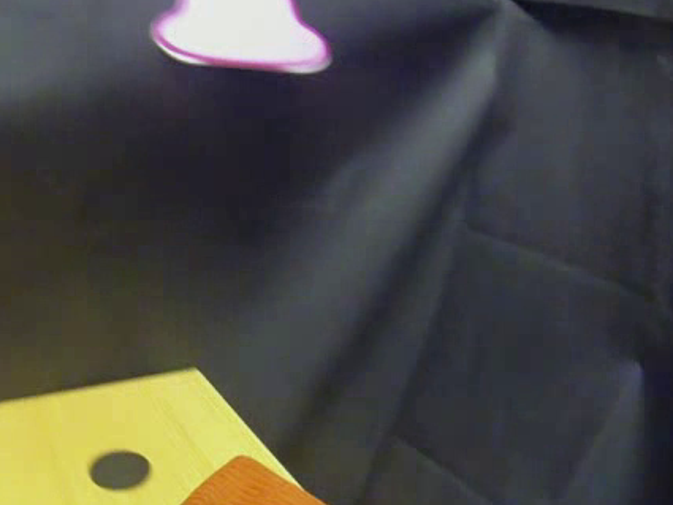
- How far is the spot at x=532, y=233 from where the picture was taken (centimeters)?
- about 60.6 cm
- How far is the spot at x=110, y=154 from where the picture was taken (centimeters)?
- about 38.8 cm
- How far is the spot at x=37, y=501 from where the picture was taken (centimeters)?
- about 30.0 cm
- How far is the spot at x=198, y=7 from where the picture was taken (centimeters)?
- about 38.7 cm
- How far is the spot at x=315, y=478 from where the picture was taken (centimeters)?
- about 70.5 cm
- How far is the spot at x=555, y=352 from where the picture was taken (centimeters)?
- about 58.3 cm
